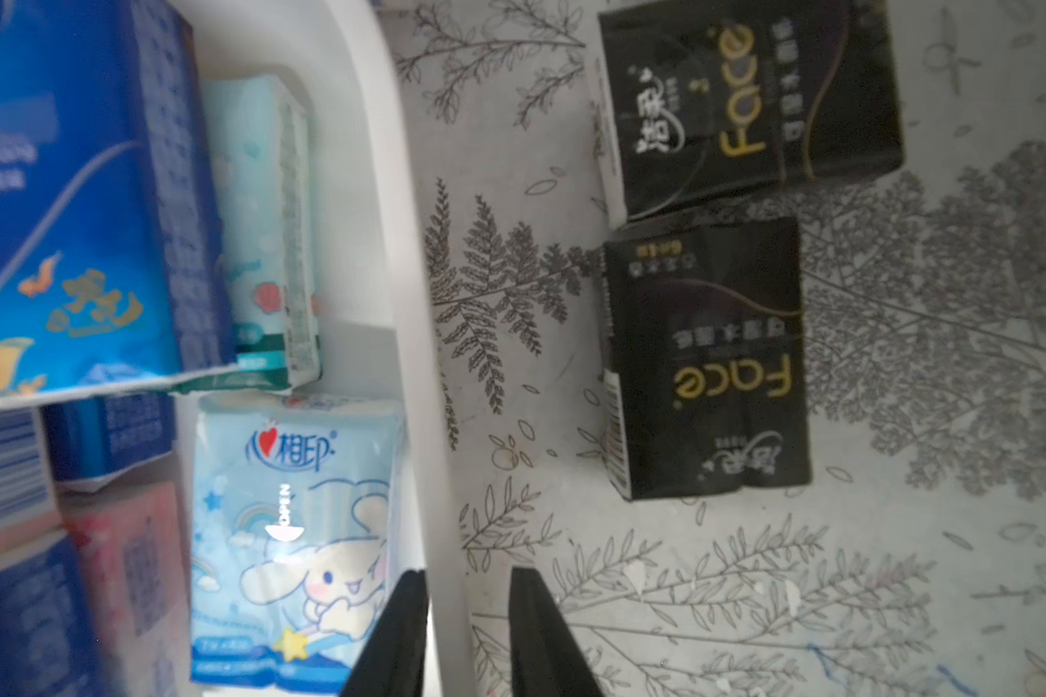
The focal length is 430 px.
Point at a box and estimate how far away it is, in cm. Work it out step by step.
Pixel: (700, 289)
Edges: (696, 226), (709, 493)
Size in the image = sqrt((709 - 696)^2 + (493 - 226)^2) = 267 px
True size ≈ 6.2 cm
Depth = focal length * true size / size in the image = 430 * 6.2 / 267 = 10.0 cm
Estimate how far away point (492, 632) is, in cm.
13.9
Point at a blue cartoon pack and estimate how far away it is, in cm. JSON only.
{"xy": [44, 170], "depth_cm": 7.5}
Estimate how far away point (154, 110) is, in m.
0.08
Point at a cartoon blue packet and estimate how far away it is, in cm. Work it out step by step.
Pixel: (293, 572)
Edges: (193, 537), (393, 547)
Size in the image = sqrt((393 - 193)^2 + (547 - 537)^2) = 200 px
True size ≈ 5.1 cm
Depth = focal length * true size / size in the image = 430 * 5.1 / 200 = 11.0 cm
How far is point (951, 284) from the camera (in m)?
0.12
